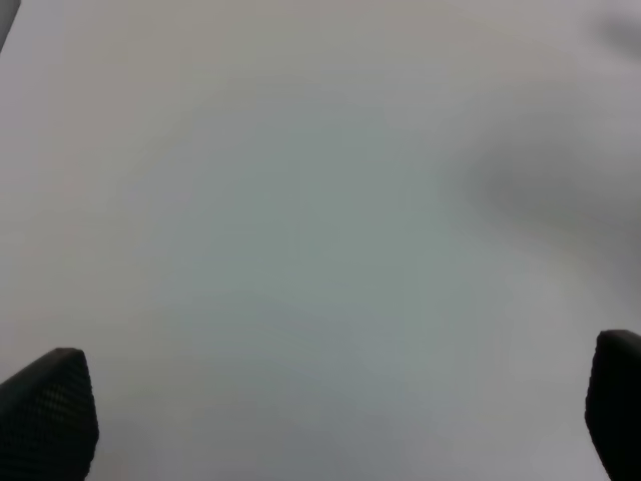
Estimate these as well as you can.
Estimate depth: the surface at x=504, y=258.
41.7 cm.
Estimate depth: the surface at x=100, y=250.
41.2 cm.
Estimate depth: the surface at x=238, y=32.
52.4 cm.
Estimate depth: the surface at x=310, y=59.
51.0 cm.
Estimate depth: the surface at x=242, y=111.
47.9 cm.
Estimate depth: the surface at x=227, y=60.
50.7 cm.
